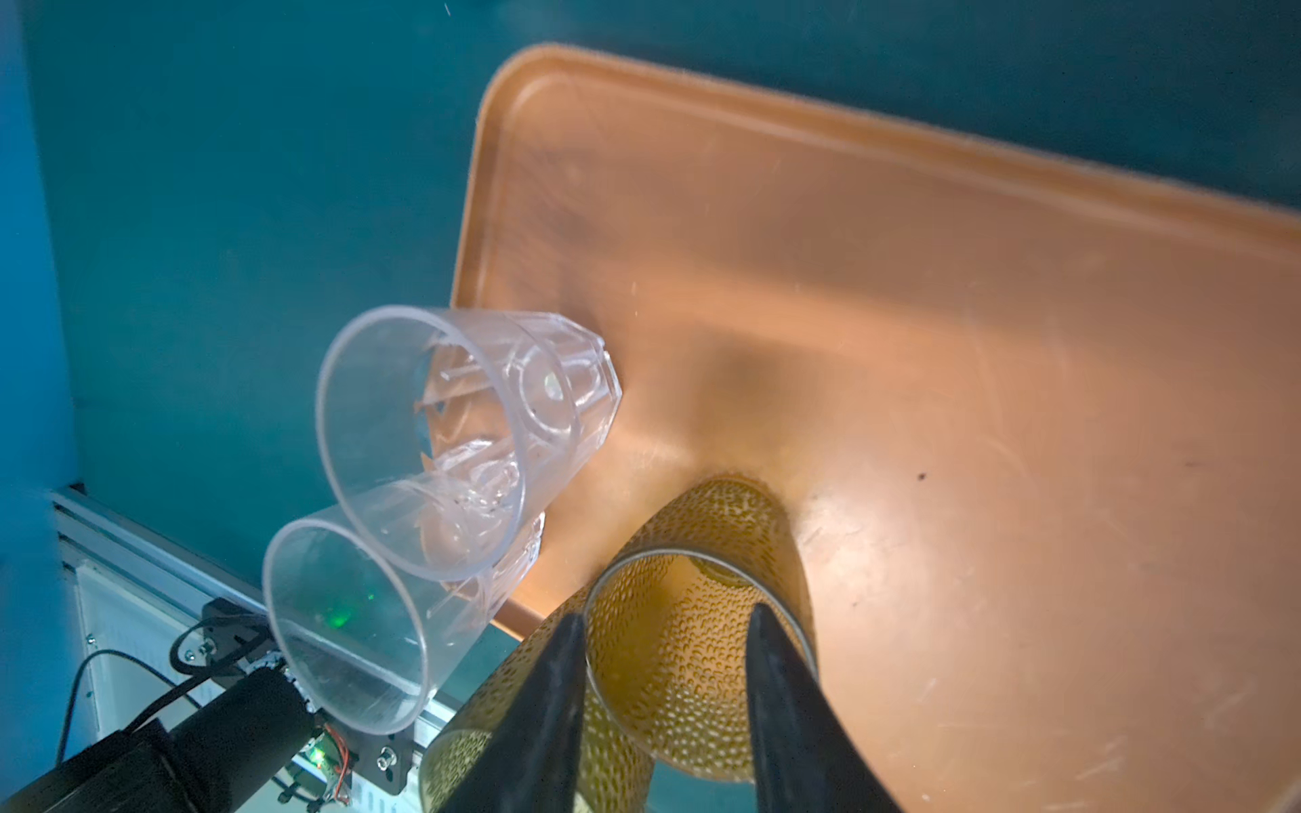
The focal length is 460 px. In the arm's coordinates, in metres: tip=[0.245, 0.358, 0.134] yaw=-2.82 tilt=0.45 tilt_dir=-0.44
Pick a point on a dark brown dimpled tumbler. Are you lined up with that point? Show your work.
Dark brown dimpled tumbler: at (732, 520)
Spot straight below the gripper: (702, 516)
Gap right in the picture ≈ 0.007 m
Gap up in the picture ≈ -0.007 m
Picture right, in the arm's axes = (cos(yaw), sin(yaw)) = (cos(-2.82), sin(-2.82)) = (-0.949, -0.316)
Picture up, in the arm's axes = (-sin(yaw), cos(yaw)) = (0.316, -0.949)
Move = gap right × picture right + gap up × picture up = 0.007 × (-0.949, -0.316) + (-0.007) × (0.316, -0.949) = (-0.009, 0.004) m
Goal = tip + move = (0.245, 0.358) + (-0.009, 0.004) = (0.236, 0.362) m
Length of the move = √((-0.009)² + 0.004²) = 0.010 m
Lined up (within 0.02 m)? 0.010 < 0.02, so yes
